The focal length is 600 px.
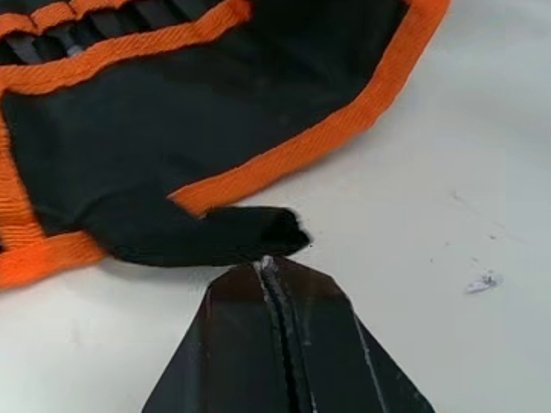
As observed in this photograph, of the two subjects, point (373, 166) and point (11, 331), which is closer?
point (11, 331)

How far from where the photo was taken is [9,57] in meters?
0.184

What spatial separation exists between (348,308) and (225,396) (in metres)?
0.022

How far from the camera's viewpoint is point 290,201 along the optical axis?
15.9 centimetres

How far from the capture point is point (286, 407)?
0.062m

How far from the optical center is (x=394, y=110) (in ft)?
0.619

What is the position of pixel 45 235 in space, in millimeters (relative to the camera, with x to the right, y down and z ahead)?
(-55, 7, 140)

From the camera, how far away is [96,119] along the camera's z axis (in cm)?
16.9

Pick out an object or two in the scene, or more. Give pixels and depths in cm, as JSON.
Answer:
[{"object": "strap", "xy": [208, 230], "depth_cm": 13.5}]

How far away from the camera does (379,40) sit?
0.170 meters

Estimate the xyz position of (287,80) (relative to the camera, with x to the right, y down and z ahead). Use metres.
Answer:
(0.003, -0.038, 0.184)

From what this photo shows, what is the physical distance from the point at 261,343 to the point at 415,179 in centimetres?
11.1

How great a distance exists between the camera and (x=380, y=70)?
6.85 inches

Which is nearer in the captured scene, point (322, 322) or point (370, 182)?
point (322, 322)

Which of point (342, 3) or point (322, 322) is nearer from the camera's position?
point (322, 322)

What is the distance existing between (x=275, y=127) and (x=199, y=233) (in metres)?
0.051

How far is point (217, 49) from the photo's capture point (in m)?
0.193
